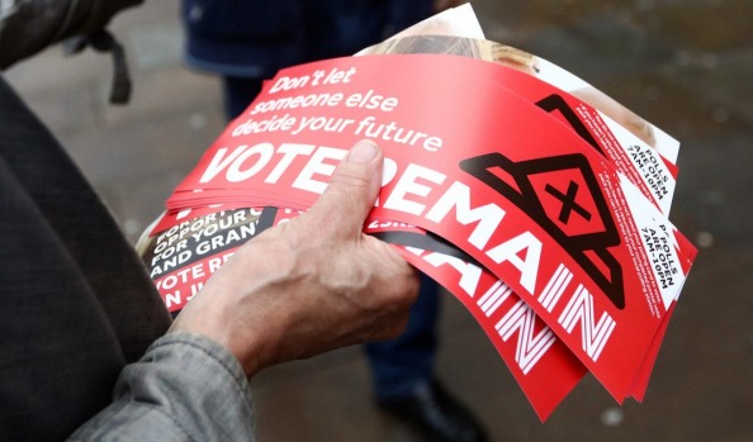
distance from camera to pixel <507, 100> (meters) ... 0.545
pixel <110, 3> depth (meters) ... 0.718
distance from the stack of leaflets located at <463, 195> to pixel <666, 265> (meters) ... 0.102
